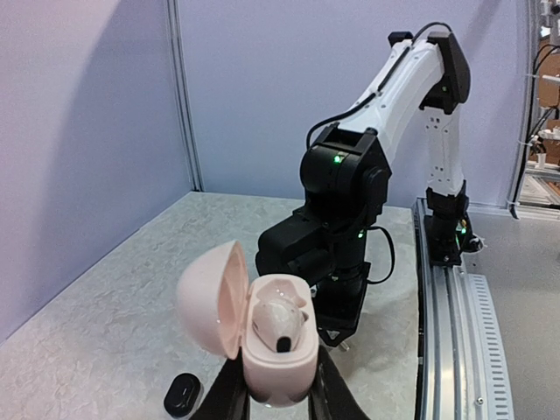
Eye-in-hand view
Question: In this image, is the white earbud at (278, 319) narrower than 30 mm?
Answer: Yes

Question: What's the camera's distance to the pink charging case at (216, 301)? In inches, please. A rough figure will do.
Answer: Maybe 3 in.

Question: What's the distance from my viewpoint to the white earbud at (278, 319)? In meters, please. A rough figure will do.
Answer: Maybe 0.07 m.

